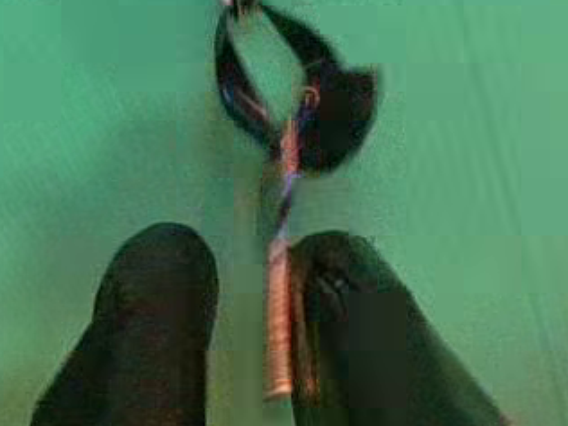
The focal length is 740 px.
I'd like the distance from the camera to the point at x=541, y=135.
roughly 14.1 cm

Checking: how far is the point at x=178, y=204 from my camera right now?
roughly 12.3 cm

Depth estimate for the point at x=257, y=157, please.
roughly 12.4 cm

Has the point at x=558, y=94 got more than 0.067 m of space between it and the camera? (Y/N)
Y

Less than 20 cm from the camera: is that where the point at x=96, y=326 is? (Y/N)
Y

